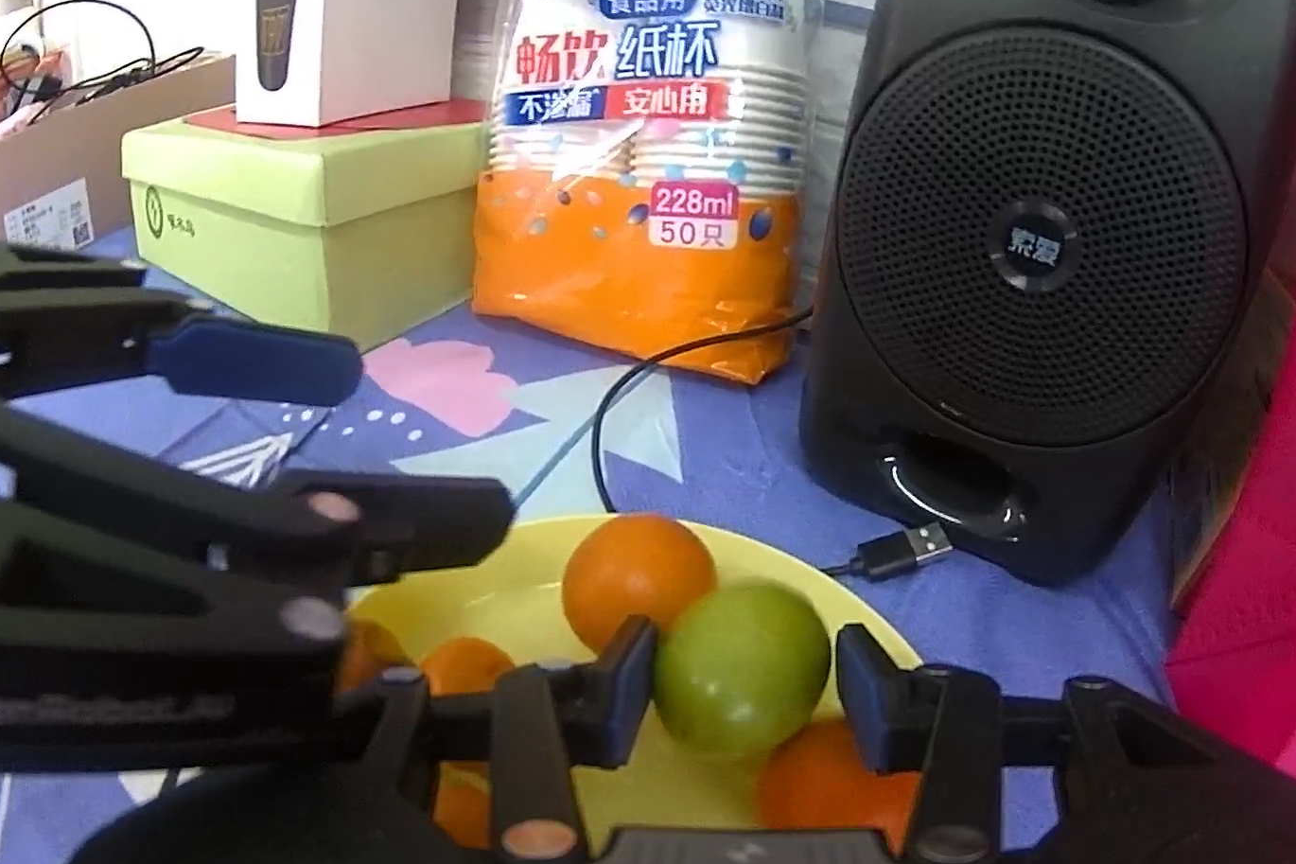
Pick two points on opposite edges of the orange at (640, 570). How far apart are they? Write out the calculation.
True size ≈ 4.0 cm
Edges: (572, 630), (688, 529)
Apparent size = sqrt((688 - 572)^2 + (630 - 529)^2) = 154 px
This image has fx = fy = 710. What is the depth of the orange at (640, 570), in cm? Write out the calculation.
Depth = focal length * true size / apparent size = 710 * 4.0 / 154 = 18.4 cm
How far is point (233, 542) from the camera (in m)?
0.070
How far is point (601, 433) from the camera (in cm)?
26.1
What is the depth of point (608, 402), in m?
0.268
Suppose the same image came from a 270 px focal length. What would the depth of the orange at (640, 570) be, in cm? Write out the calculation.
Depth = focal length * true size / apparent size = 270 * 4.0 / 154 = 7.0 cm
